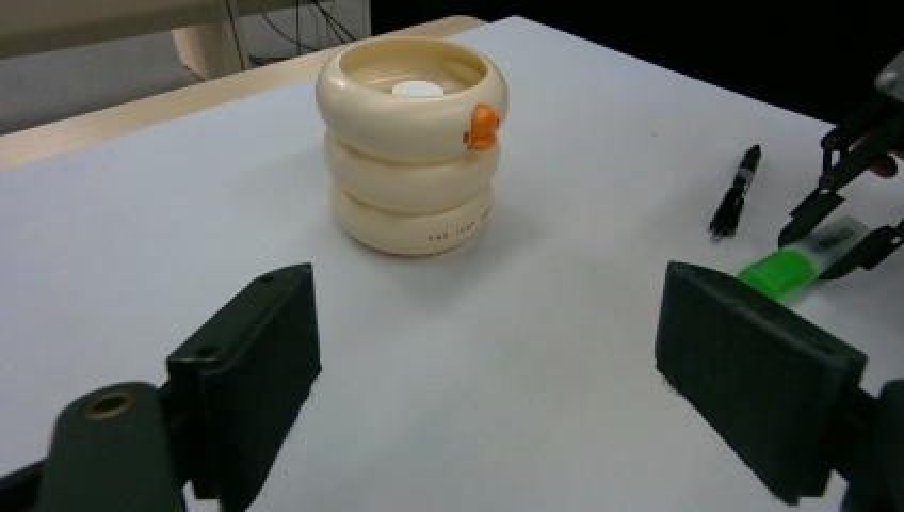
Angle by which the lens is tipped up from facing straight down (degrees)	46
